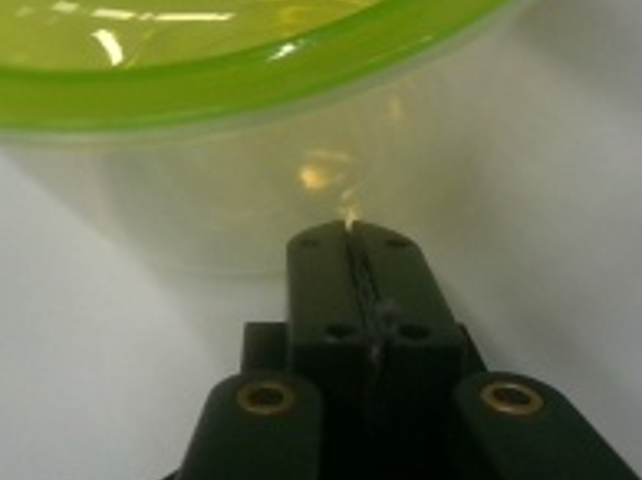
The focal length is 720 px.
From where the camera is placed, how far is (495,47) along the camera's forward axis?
0.485ft

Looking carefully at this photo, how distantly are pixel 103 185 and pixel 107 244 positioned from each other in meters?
0.01

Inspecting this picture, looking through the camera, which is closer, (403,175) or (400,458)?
(400,458)

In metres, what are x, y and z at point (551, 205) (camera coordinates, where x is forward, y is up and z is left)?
(0.135, 0.006, -0.042)

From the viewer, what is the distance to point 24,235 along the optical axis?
0.455ft

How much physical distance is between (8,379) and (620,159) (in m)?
0.12

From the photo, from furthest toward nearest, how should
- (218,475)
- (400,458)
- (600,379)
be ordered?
(600,379) > (400,458) > (218,475)

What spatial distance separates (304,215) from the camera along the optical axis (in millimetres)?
128

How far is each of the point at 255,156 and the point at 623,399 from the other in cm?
7.6

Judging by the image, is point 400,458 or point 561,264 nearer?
point 400,458

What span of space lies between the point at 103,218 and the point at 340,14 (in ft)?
0.23

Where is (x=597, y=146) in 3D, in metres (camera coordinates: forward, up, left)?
(0.140, 0.018, -0.052)

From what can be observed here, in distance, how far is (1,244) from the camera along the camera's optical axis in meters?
0.14

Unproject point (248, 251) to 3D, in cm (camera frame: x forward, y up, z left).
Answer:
(12.4, -0.2, 1.3)

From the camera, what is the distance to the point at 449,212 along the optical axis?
0.445 feet

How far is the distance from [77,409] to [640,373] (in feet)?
0.31

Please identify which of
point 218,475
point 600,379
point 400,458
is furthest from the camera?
point 600,379

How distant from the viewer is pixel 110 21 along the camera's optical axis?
0.546 ft

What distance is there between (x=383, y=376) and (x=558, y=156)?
80mm

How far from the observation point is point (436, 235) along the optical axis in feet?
0.44

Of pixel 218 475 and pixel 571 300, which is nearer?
pixel 218 475

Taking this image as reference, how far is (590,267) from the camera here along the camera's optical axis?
0.422 feet

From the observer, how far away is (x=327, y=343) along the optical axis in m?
0.07
